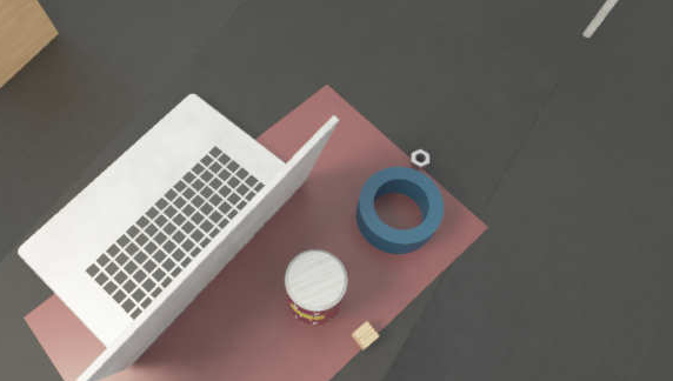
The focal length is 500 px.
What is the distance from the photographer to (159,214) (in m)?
0.71

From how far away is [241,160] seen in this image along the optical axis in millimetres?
756

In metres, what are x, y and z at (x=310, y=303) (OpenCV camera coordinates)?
(-0.032, 0.131, 0.576)

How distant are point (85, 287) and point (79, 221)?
10.1 centimetres

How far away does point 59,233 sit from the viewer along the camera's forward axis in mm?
691

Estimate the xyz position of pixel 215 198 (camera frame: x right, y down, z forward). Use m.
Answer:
(-0.180, 0.011, 0.727)

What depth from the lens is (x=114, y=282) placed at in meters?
0.67

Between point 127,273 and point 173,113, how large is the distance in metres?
0.27

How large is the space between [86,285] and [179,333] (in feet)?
0.49

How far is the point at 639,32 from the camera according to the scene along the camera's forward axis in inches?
77.60

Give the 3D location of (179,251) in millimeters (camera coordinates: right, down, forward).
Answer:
(-224, 86, 690)

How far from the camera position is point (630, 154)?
5.756 feet

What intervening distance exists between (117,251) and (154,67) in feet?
4.26

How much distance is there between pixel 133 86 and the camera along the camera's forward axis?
1767 mm

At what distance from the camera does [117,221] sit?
2.308 ft

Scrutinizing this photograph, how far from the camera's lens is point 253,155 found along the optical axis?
76.0cm
